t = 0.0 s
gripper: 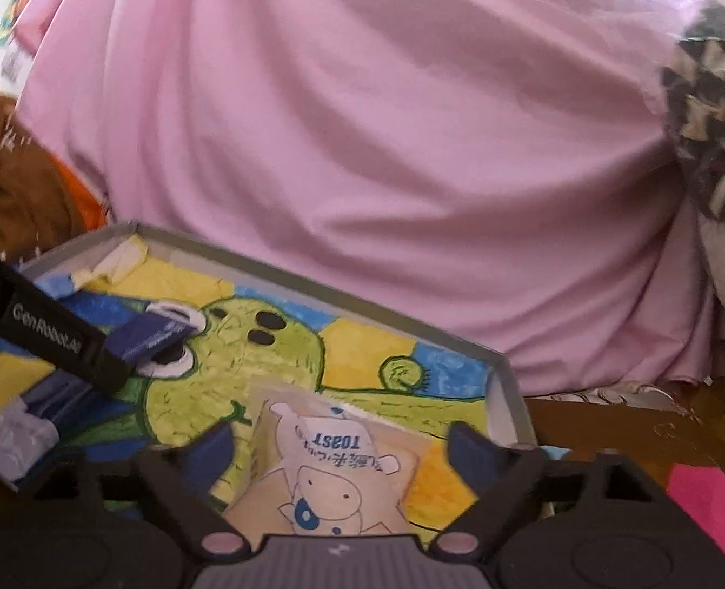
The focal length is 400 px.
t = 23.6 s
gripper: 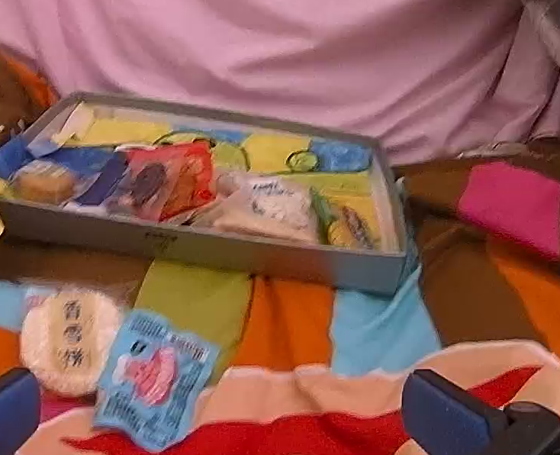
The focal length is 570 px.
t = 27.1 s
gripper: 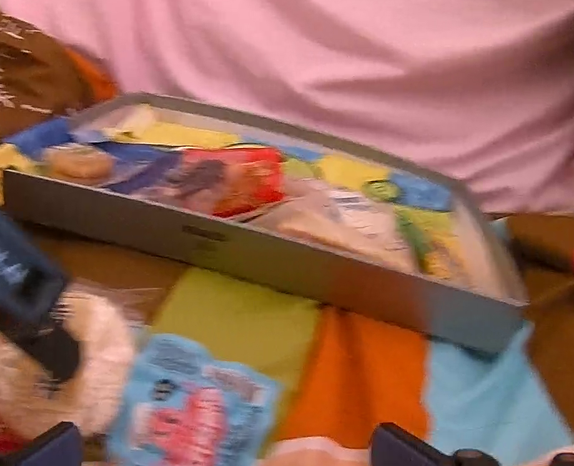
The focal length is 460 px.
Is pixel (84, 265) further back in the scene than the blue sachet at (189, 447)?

Yep.

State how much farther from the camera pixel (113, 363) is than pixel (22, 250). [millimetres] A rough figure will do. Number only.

80

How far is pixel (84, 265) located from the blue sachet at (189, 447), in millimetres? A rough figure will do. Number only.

130

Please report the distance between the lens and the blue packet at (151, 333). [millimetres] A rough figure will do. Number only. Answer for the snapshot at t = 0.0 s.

232

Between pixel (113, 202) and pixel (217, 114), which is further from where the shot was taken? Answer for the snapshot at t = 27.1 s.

pixel (217, 114)

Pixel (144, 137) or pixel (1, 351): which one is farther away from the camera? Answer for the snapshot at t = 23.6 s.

pixel (144, 137)

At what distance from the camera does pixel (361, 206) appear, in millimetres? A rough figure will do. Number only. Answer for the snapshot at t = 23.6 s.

537

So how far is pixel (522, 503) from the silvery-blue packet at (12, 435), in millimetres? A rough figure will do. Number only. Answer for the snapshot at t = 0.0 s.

203

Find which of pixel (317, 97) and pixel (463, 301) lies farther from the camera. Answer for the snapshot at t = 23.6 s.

pixel (317, 97)

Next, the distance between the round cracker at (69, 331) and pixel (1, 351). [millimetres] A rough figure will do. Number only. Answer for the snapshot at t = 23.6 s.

50

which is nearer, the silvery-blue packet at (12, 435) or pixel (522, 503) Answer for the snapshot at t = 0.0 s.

pixel (522, 503)

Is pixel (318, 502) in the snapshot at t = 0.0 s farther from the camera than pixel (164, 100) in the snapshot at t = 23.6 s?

Nope.

